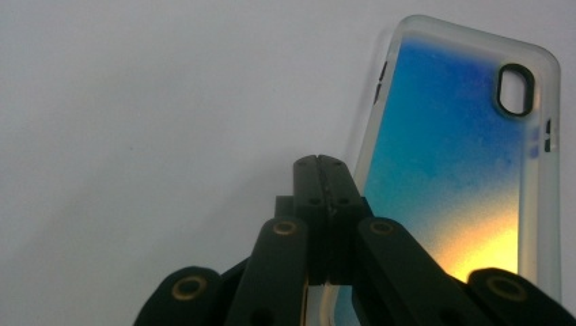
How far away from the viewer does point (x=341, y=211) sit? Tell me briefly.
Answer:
I'd estimate 0.074 metres.
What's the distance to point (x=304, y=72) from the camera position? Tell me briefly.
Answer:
I'd estimate 0.135 metres.
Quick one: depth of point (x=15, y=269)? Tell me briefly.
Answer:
0.096 metres, roughly.
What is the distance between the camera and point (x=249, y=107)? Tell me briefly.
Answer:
About 0.126 metres from the camera.
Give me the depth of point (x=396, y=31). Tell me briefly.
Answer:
0.149 metres from the camera.
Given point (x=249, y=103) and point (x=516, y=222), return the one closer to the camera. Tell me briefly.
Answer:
Point (x=516, y=222), it seems.
